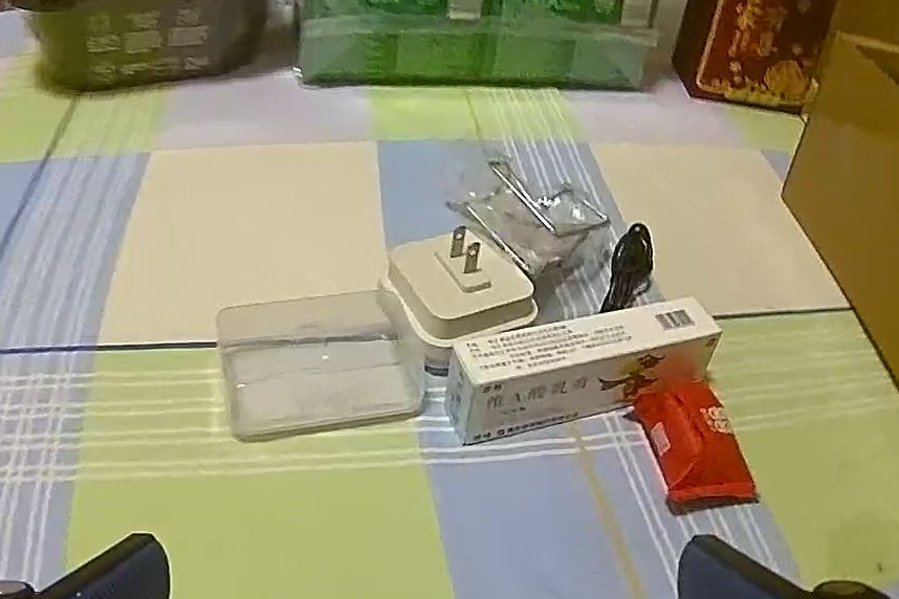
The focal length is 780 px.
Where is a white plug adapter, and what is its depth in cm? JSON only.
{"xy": [457, 300], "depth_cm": 34.7}
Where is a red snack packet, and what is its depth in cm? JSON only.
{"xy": [698, 444], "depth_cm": 31.2}
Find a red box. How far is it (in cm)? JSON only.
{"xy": [760, 10], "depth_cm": 51.1}
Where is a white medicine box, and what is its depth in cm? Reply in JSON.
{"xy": [582, 373], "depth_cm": 32.1}
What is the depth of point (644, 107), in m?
0.558
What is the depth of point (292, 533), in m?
0.288
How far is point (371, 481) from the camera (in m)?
0.310
